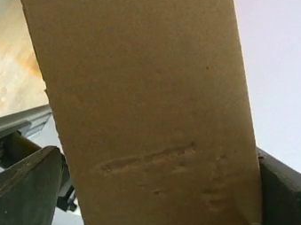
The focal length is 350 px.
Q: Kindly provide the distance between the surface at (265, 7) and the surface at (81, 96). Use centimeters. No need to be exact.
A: ~89 centimeters
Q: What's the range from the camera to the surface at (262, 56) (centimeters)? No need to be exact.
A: Somewhere near 90 centimeters.
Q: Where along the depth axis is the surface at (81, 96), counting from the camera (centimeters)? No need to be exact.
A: Somewhere near 10 centimeters.
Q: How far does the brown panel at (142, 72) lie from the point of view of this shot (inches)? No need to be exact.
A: Around 4 inches.
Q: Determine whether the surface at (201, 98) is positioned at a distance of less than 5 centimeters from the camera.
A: no
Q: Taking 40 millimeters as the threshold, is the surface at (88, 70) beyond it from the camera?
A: yes
